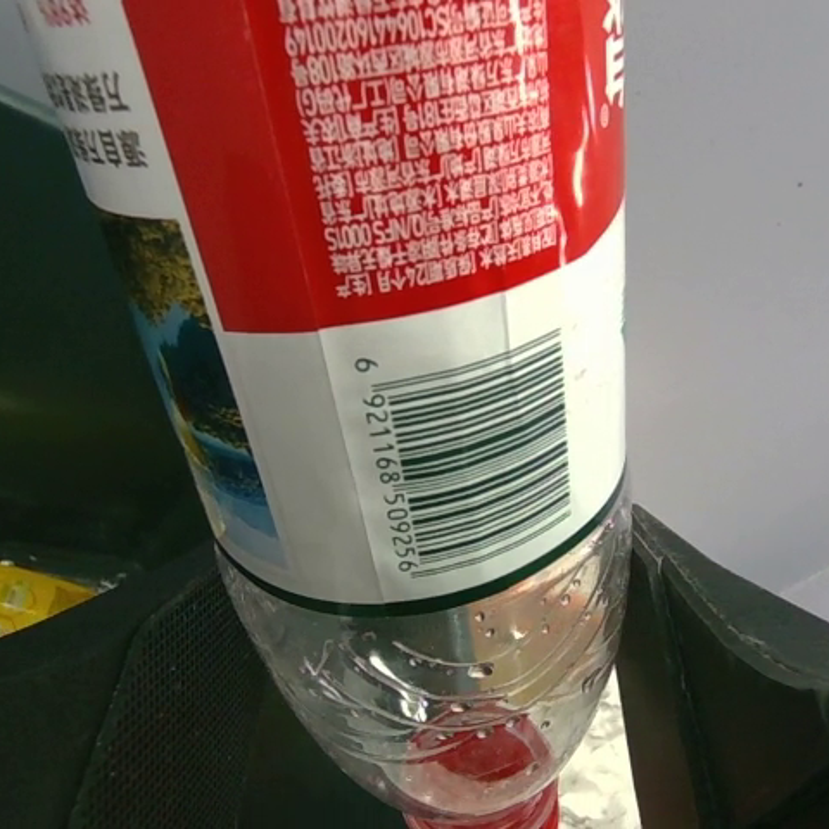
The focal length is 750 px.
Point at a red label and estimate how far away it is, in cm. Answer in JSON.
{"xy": [396, 128], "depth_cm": 6.2}
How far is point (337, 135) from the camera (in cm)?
6.1
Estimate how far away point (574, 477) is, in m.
0.088
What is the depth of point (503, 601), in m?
0.090
